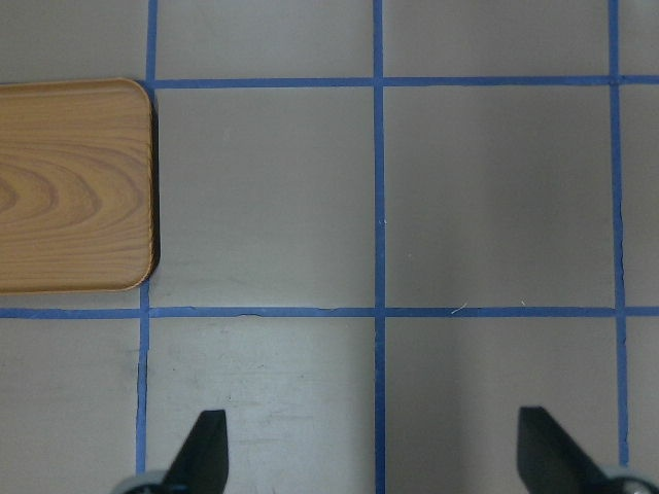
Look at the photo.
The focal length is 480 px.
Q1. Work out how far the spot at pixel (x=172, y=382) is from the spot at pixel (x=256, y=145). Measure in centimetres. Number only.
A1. 25.9

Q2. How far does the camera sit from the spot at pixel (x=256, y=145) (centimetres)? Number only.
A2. 49.9

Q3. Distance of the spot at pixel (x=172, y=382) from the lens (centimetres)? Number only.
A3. 48.5

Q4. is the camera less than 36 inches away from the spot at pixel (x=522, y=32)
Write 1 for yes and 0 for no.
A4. 1

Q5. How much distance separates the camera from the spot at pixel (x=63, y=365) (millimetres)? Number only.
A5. 489

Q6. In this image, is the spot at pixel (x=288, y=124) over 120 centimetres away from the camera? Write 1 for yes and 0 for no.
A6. 0

